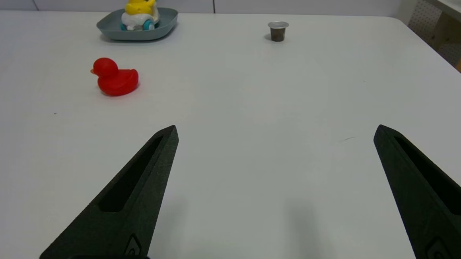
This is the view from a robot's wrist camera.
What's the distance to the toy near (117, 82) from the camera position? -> Looks like 32.3cm.
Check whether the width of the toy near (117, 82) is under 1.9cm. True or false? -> false
